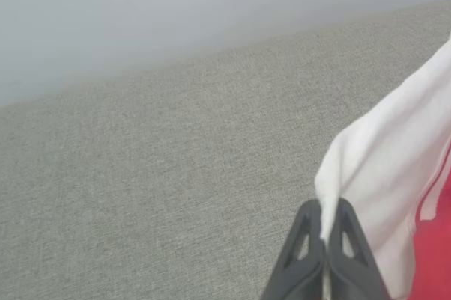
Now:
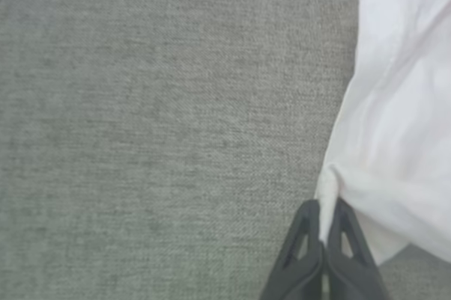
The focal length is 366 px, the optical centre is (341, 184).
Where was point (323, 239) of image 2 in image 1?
on the gripper
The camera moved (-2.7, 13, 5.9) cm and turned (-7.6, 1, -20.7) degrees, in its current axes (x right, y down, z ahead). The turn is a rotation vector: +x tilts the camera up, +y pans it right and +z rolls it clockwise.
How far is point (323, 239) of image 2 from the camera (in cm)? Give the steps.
Match in image 1: it moves with the camera, so can't triangulate
Estimated depth ≈ 8.9 cm
